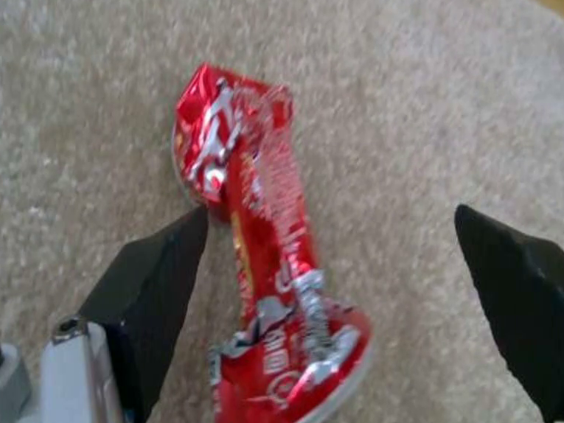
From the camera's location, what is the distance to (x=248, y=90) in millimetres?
156

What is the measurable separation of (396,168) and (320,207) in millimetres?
61

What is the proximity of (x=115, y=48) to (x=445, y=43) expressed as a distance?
24.9 cm

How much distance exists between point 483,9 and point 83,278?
381mm

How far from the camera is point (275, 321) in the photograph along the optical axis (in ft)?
0.37

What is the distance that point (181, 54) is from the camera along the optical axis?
19.7 cm

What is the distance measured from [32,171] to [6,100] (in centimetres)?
2.8

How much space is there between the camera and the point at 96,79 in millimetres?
175

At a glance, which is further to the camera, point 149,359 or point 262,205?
point 262,205

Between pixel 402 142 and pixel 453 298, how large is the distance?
0.263 ft

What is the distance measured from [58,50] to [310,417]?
168 millimetres

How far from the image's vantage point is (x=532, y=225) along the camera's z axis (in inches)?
9.45

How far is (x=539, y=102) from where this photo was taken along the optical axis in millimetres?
312

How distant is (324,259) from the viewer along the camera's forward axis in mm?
176

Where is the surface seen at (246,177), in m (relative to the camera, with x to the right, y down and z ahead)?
(-0.013, -0.009, 0.135)

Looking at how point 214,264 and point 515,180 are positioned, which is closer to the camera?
point 214,264

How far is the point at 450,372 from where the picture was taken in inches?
6.86

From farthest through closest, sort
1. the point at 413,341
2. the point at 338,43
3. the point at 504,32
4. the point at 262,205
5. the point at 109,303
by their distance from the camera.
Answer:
the point at 504,32 > the point at 338,43 > the point at 413,341 > the point at 262,205 > the point at 109,303

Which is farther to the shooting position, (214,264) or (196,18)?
(196,18)

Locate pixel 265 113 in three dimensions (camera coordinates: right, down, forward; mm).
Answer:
(-7, -31, 152)

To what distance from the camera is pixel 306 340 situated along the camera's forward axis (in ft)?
0.34

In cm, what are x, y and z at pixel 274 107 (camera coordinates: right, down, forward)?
(-0.3, -3.3, 15.5)

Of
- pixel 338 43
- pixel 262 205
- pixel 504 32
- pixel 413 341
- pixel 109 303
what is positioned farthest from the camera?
pixel 504 32
